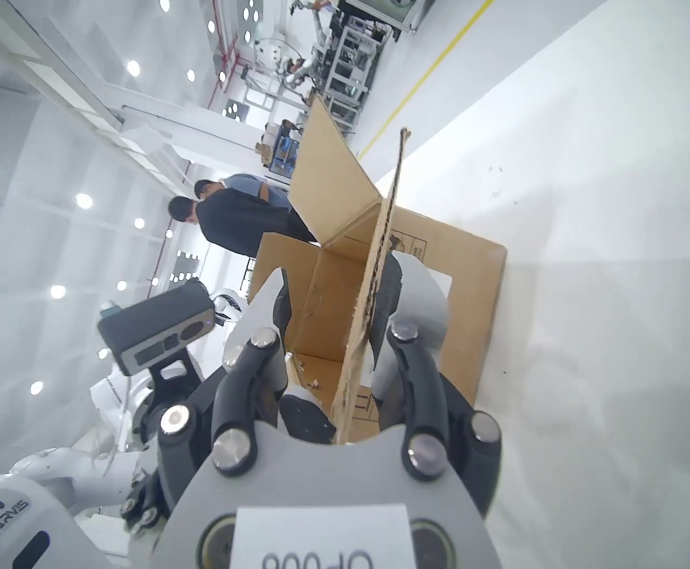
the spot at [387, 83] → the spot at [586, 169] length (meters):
4.178
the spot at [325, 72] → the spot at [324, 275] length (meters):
4.978
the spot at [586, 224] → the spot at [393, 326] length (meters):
0.243
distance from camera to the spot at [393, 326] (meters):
0.086
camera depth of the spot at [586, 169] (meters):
0.216
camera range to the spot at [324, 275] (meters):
0.465
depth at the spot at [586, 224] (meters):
0.208
